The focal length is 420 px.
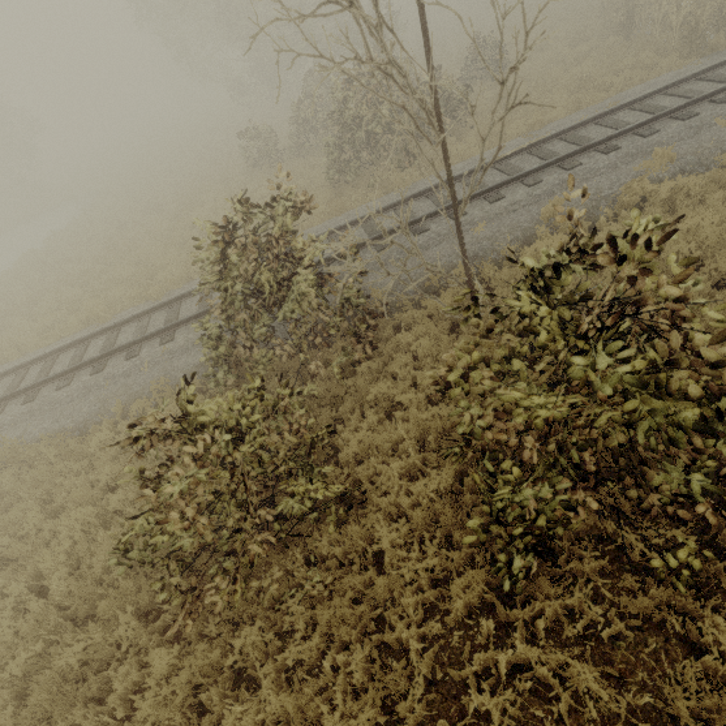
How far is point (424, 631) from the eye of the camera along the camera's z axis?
15.7ft

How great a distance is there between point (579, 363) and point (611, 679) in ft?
11.4

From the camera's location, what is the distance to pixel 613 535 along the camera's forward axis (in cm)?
487

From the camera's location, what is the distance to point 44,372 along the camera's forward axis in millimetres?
12004

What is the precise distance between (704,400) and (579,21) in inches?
1166

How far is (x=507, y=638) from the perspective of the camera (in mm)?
4617

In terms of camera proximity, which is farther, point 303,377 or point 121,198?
point 121,198

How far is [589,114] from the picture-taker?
12.9m

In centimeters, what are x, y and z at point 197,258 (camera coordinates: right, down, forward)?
(-271, -170, 699)

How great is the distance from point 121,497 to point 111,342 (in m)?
5.84

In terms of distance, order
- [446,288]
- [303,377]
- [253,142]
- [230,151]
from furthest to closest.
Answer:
[230,151], [253,142], [446,288], [303,377]

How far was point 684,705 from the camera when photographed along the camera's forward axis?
3.42 metres

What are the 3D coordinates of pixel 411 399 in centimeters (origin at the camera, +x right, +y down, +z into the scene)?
(90, 69, 768)

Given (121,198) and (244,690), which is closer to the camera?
(244,690)

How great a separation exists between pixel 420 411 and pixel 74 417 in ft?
28.3

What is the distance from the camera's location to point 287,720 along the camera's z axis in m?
4.66

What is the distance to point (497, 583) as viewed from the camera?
4754 millimetres

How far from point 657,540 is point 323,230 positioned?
38.2ft

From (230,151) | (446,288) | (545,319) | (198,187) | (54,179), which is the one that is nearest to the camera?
(545,319)

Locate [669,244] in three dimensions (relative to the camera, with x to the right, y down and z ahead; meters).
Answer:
(5.85, -2.25, 7.85)

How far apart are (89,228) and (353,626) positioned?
1051 inches

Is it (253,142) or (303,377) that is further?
(253,142)
